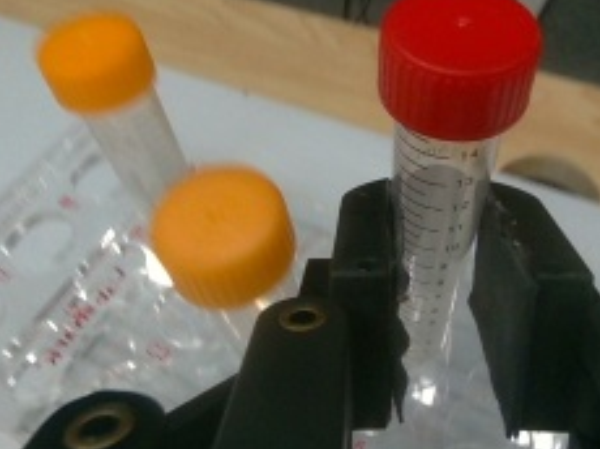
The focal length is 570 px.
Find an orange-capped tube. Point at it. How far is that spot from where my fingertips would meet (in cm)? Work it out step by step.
Where the fingertips would meet: at (424, 233), depth ≈ 11.2 cm
Orange-capped tube: at (220, 223), depth ≈ 8.4 cm
Ahead = object depth − fingertip depth = 8.4 − 11.2 = -2.8 cm
Right of the fingertips ≈ -3.2 cm
Down from the fingertips ≈ -0.3 cm
Distance = √(ahead² + right² + down²) = √((-2.8)² + (-3.2)² + (-0.3)²) = 4.3 cm
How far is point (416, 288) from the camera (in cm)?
9.8
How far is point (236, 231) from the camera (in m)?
0.083
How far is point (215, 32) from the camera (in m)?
0.351
